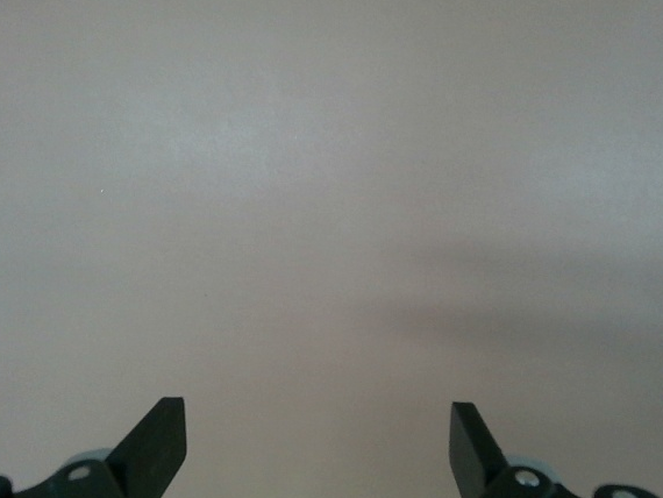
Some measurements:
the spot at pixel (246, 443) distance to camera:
27 in
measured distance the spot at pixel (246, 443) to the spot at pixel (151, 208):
15 in
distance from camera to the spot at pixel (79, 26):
25 in
